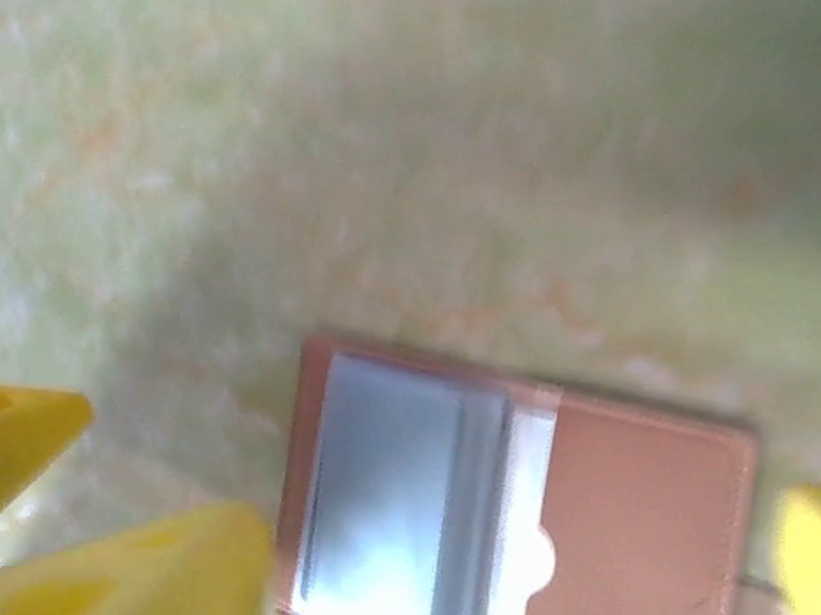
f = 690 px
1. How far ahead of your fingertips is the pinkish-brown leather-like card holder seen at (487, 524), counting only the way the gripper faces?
0.09 m
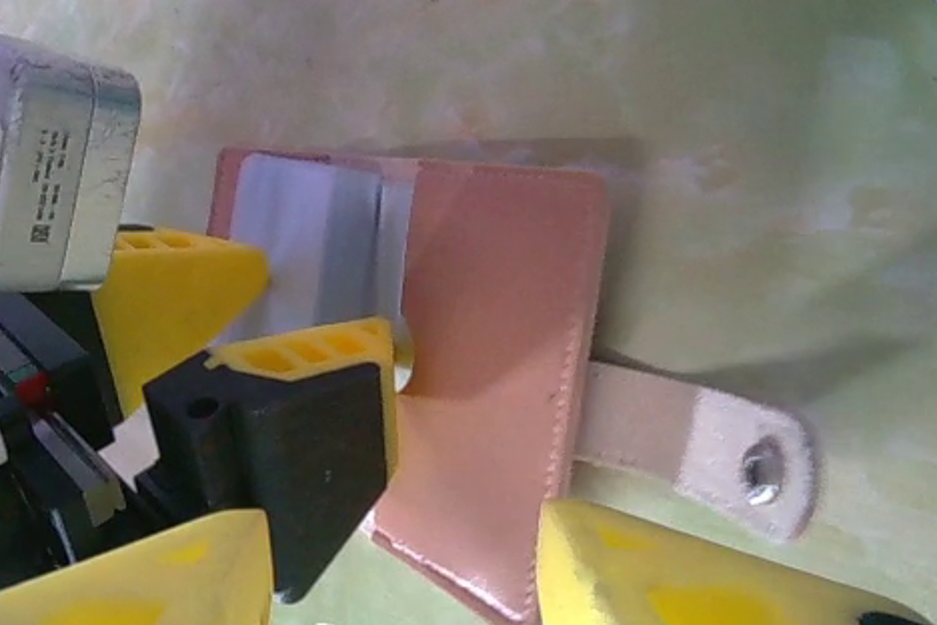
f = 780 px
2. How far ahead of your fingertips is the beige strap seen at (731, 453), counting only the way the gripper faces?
0.05 m
